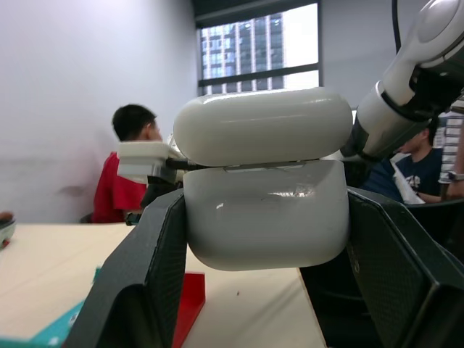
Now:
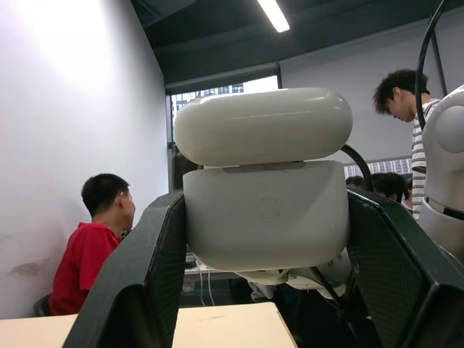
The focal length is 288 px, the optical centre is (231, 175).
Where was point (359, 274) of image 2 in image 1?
on the gripper
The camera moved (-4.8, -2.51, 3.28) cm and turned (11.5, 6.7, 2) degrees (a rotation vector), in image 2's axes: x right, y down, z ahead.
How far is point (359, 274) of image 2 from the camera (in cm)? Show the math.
Same point in image 1: it moves with the camera, so can't triangulate
Depth by eye ≈ 8.6 cm
